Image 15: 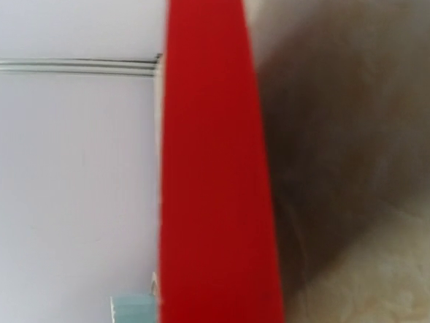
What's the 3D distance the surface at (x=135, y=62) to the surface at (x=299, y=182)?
30.4 in
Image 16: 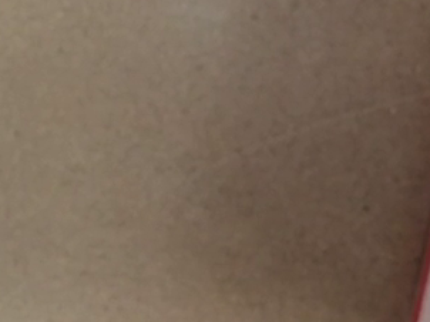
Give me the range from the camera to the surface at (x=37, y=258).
6.5 in
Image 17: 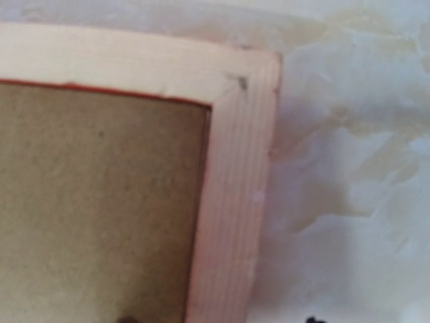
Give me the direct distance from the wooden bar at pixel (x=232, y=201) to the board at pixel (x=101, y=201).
1.4 in
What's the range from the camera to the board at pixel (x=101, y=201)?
3.5 in
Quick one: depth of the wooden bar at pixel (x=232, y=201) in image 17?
3.4 in
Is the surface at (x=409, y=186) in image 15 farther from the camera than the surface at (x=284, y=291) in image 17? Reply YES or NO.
YES
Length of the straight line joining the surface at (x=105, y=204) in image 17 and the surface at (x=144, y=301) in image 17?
1.2 in
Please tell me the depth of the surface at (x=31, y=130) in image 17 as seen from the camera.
3.4 in
